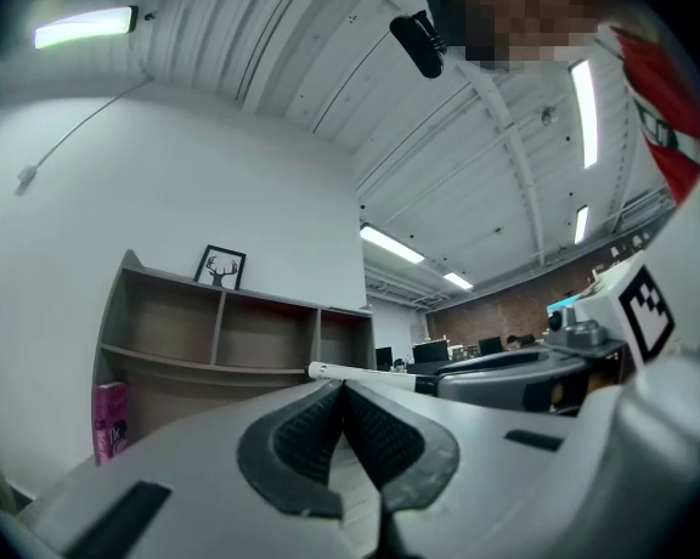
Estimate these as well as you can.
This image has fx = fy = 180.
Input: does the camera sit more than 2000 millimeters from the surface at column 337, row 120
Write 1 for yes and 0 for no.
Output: 0
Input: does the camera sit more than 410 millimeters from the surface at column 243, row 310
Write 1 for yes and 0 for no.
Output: 1
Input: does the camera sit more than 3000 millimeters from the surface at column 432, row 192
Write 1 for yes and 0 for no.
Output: 0
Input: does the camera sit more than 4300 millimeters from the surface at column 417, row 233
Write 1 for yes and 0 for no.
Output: 0
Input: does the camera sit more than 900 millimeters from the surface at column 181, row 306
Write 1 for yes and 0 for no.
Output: 0
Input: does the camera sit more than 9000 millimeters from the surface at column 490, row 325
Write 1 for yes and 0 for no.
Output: 0
